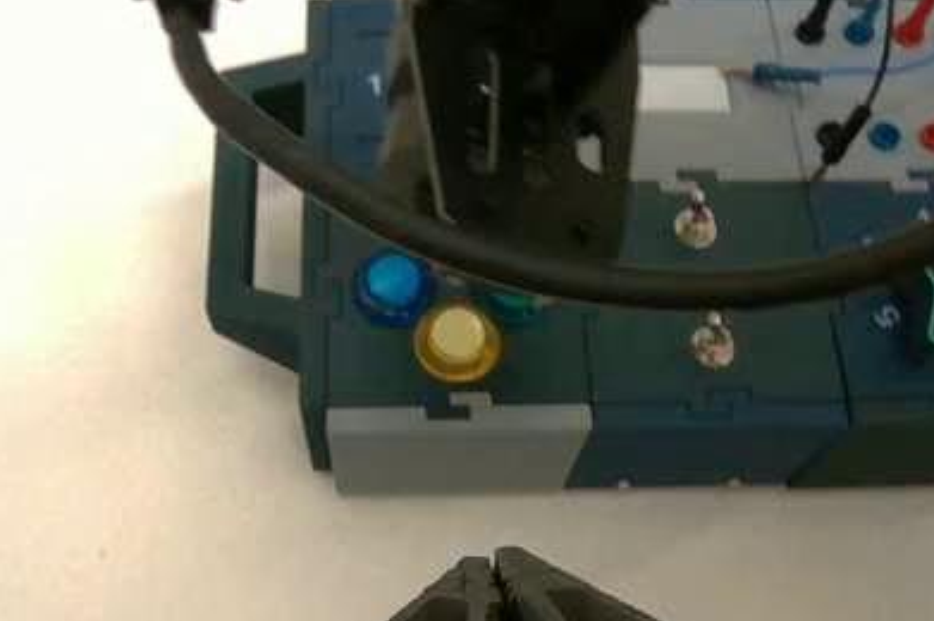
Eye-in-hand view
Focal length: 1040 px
<question>The location of the yellow button at [459, 345]: how do I move the blue button at [395, 280] there, using the camera's left/right, up/down and forward/back?</question>
<answer>Right: 0.024 meters, down: 0.025 meters, back: 0.008 meters</answer>
<question>At a 0.01 meters opening, is the yellow button at [459, 345] too wide for the gripper fingers? Yes or no?</question>
<answer>Yes</answer>
